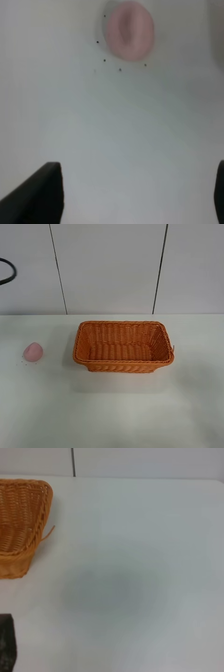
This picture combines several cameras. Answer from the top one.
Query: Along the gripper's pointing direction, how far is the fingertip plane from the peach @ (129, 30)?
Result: The peach @ (129, 30): 0.243 metres.
